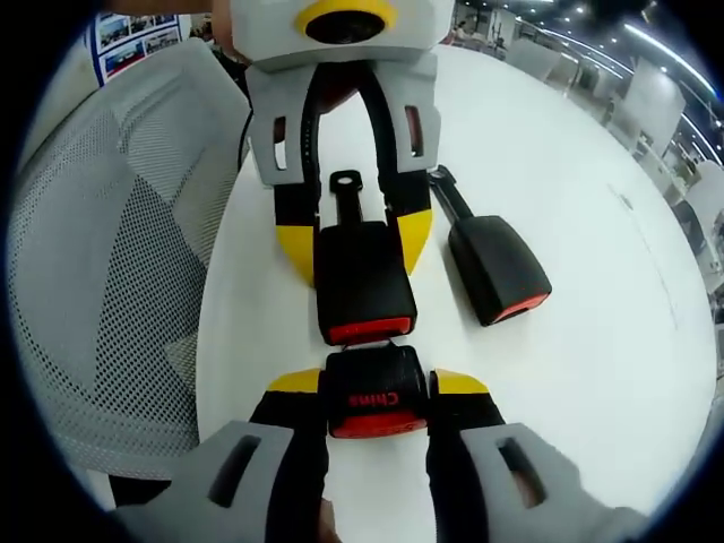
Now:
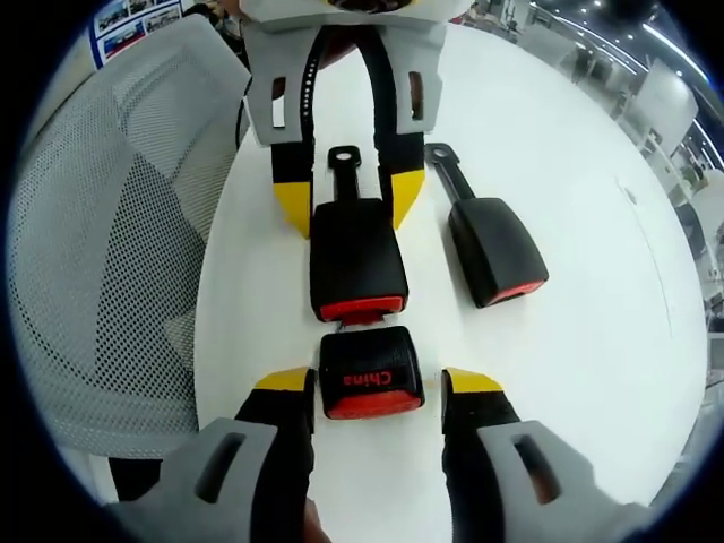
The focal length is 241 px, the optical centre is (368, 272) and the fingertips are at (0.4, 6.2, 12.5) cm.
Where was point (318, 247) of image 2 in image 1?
[324, 271]
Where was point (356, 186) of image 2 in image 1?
[359, 209]
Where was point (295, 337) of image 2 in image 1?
[301, 361]
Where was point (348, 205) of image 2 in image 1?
[352, 229]
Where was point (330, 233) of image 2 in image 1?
[335, 258]
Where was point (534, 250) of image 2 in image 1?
[536, 264]
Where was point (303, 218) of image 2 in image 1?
[307, 259]
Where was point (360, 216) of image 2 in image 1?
[364, 239]
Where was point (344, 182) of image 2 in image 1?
[346, 206]
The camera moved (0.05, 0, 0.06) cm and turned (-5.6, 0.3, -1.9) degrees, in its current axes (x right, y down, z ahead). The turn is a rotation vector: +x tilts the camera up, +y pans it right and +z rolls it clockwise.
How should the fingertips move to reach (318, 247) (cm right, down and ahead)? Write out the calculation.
Same point in image 1: (324, 271)
Lens distortion: small
With the camera's turn undone = (324, 271) rotated by (5.6, -0.3, 1.9) degrees = (323, 246)
Parallax in x = 323 - 318 = 5 px, too small to triangulate
Depth by eye: about 13.1 cm
Right of the camera = (x - centre x) * depth / focal length = (318 - 368) * 13.1 / 241 = -2.7 cm
Down from the camera = (y - centre y) * depth / focal length = (247 - 272) * 13.1 / 241 = -1.4 cm
Offset = (right, down, depth) - fingertips = (-2.7, -1.4, 13.1) - (0.4, 6.2, 12.5) = (-3.1, -7.6, 0.6) cm
Is that point where the fingertips would close? no
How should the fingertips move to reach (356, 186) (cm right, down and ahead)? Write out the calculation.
Same point in image 1: (359, 209)
Lens distortion: small
With the camera's turn undone = (359, 209) rotated by (5.6, -0.3, 1.9) degrees = (360, 183)
Parallax in x = 360 - 356 = 4 px, too small to triangulate
Depth by eye: about 17.3 cm
Right of the camera: about -0.9 cm
Down from the camera: about -6.5 cm
Offset = (right, down, depth) - fingertips = (-0.9, -6.5, 17.3) - (0.4, 6.2, 12.5) = (-1.3, -12.7, 4.8) cm
Is that point where the fingertips would close? no
